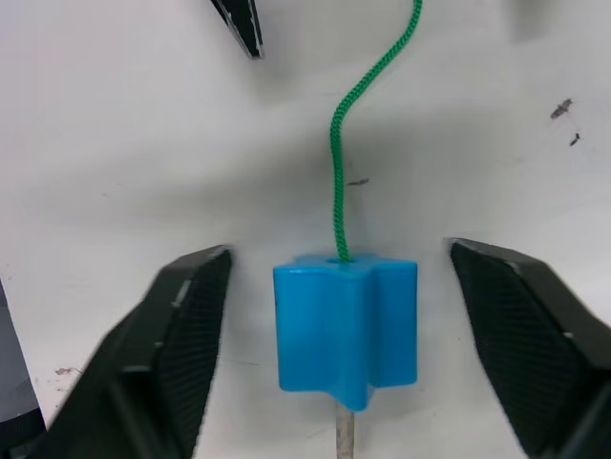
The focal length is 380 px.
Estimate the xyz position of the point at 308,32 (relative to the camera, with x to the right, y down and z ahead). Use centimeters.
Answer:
(0.1, -5.3, 10.2)

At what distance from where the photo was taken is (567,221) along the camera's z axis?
10.6 cm

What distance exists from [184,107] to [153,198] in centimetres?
2.6

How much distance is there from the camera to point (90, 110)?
0.101 m

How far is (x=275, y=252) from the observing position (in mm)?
103

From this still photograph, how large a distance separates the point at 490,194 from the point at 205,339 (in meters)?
0.085

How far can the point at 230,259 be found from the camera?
10.0 centimetres

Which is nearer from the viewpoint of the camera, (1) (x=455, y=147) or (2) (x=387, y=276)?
(2) (x=387, y=276)

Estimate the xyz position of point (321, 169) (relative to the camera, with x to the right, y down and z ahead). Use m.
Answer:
(0.004, -0.015, 0.103)

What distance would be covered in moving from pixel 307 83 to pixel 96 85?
0.058m

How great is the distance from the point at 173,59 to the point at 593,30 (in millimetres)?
119

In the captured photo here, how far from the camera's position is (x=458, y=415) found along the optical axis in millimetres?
102

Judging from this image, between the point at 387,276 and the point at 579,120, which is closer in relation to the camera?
the point at 387,276

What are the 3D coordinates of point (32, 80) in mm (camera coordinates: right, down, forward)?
(-74, -39, 100)

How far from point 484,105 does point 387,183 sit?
0.116 feet

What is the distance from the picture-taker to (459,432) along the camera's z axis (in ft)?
0.335

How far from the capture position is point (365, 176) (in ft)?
0.338

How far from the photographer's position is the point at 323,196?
10.3cm

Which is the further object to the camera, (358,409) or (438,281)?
(438,281)

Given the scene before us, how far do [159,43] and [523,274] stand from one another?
105 millimetres

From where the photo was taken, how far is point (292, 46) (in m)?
0.102
